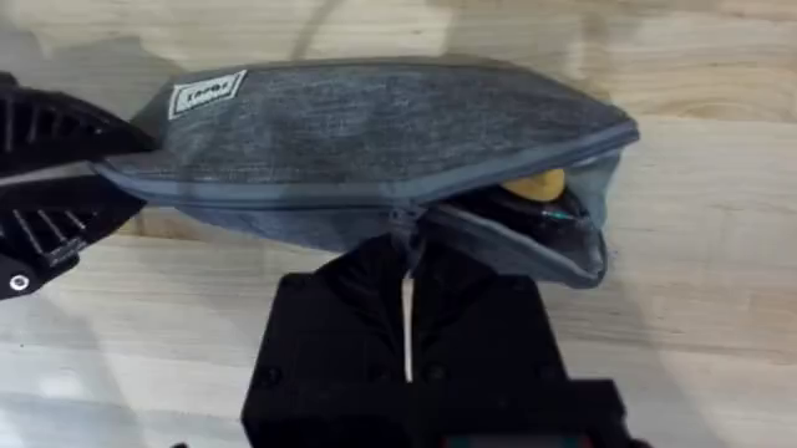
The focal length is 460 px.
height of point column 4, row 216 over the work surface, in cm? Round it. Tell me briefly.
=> It's 10cm up.
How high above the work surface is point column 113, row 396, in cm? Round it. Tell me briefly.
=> It's 0cm up.
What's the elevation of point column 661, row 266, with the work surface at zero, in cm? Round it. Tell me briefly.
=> It's 0cm up.
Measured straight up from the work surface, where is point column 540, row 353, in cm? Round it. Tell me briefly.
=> It's 16cm up.
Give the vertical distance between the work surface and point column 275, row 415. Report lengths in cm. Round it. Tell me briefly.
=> It's 19cm up.
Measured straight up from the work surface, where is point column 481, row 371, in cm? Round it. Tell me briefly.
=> Its height is 17cm.
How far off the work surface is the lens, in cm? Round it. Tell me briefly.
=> It's 24cm up.
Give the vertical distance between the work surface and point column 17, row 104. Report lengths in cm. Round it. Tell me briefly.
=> It's 9cm up.
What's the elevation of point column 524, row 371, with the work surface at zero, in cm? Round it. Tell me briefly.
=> It's 17cm up.
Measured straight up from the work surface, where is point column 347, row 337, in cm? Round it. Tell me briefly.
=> It's 16cm up.
